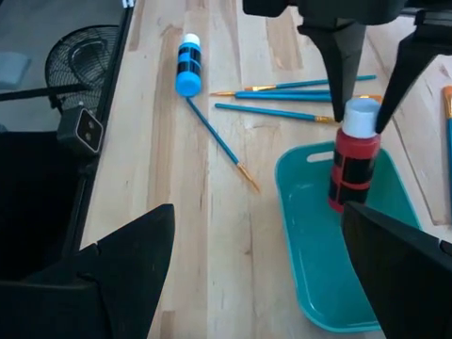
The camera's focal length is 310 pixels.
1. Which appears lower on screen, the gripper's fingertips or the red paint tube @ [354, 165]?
the gripper's fingertips
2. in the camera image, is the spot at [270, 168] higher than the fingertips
yes
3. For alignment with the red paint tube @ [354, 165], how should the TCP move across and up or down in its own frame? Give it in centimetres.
8.0 cm to the right, 2.6 cm down
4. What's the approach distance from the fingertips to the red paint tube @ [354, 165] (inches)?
5.0 in
